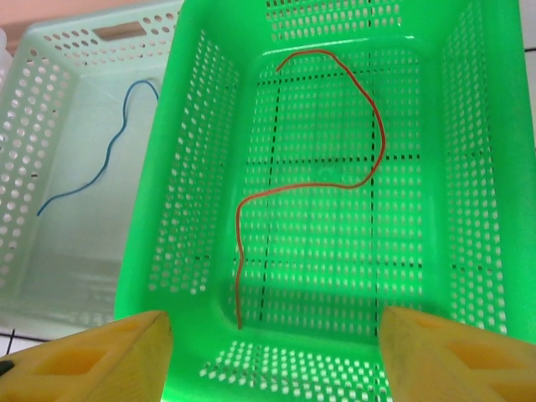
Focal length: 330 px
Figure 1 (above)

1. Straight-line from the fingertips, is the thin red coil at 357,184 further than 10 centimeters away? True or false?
True.
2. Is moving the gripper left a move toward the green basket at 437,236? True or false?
False.
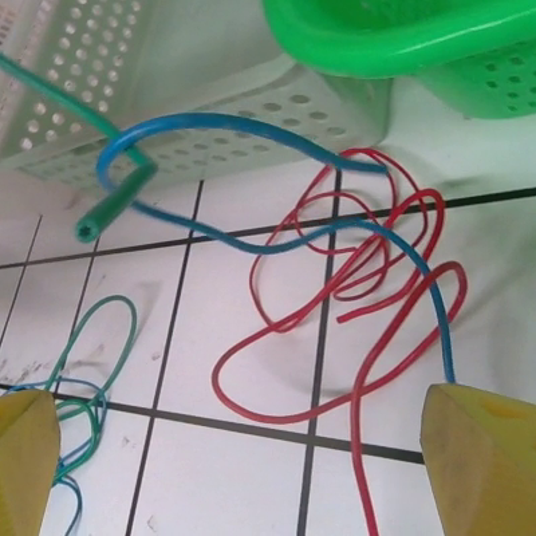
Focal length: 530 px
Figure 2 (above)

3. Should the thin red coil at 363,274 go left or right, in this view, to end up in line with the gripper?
Left.
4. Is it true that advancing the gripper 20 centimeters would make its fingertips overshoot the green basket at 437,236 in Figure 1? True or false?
True.
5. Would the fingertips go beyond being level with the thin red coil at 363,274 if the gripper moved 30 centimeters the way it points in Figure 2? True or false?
True.
